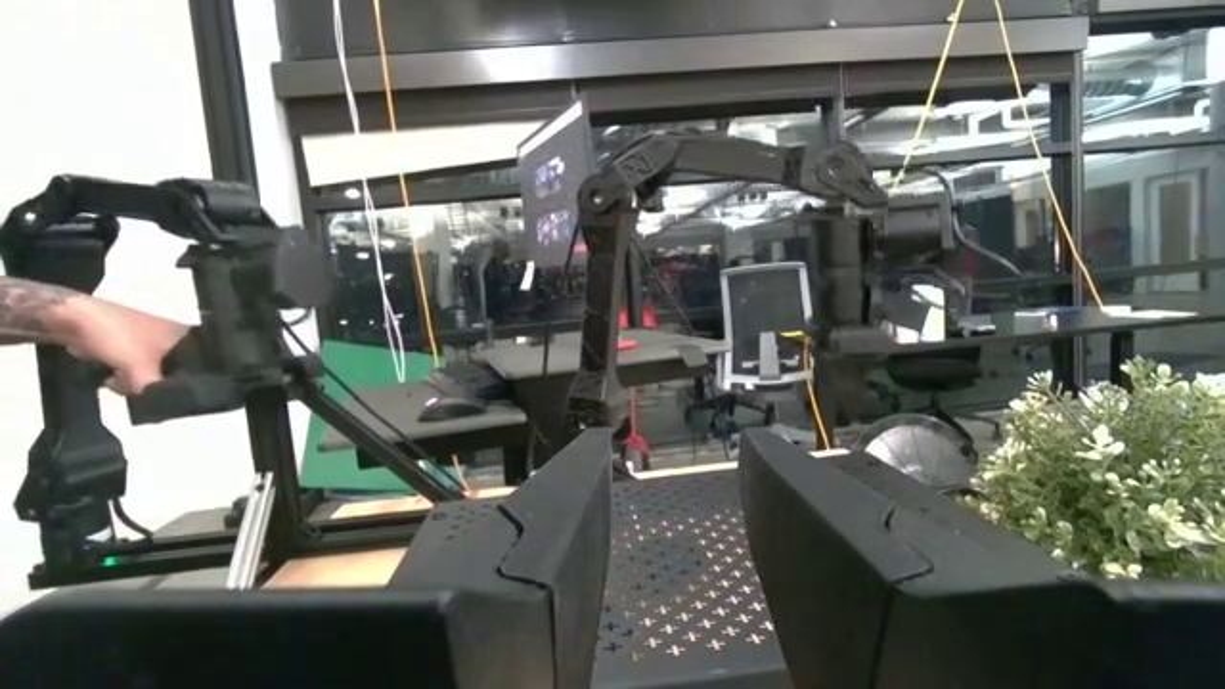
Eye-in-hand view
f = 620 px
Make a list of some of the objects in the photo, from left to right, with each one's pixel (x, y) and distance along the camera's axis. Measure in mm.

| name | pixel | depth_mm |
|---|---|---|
| green panel | [358, 366] | 3403 |
| black computer mouse | [439, 408] | 1199 |
| gray desk | [506, 427] | 1144 |
| black perforated metal plate | [686, 605] | 274 |
| gray office chair | [760, 368] | 3510 |
| gray desk | [1053, 324] | 2934 |
| green leafy plant | [1114, 481] | 305 |

